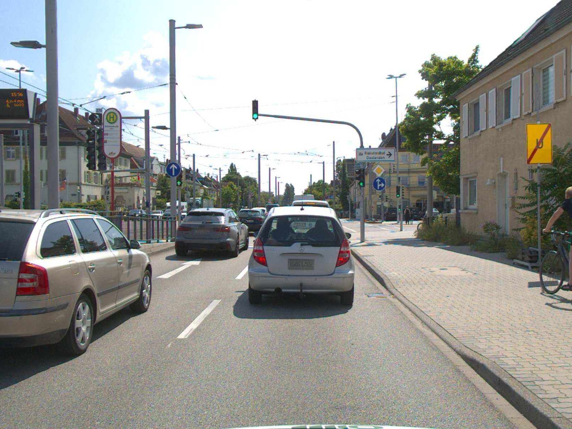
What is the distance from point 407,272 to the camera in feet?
42.6

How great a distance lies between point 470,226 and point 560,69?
9.00 m

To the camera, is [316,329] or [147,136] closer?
[316,329]

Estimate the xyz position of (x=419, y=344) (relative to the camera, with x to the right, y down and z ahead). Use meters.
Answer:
(1.57, 1.45, 6.75)

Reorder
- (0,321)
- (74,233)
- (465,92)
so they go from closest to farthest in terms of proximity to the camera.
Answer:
1. (0,321)
2. (74,233)
3. (465,92)

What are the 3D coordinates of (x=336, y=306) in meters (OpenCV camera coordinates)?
(0.80, 1.40, 9.22)

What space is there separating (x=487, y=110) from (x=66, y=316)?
1927cm

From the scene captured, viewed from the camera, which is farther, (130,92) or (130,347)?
(130,92)

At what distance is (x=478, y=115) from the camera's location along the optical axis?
23092 mm

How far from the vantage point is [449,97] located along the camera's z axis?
1140 inches

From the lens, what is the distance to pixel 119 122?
16.9 m

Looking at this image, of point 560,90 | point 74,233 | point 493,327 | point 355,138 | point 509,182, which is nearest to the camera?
point 74,233

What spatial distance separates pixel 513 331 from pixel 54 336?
206 inches

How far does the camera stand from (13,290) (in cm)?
501

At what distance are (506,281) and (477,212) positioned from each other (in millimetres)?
11976

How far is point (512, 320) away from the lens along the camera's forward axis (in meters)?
7.66

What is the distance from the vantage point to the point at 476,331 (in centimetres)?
722

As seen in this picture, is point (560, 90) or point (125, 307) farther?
point (560, 90)

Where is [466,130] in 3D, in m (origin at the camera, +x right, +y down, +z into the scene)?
(7.58, -3.36, 23.92)

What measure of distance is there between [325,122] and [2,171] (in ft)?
166

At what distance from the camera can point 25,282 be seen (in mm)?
5094

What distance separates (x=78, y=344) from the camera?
19.4 feet

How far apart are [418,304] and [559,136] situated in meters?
9.36
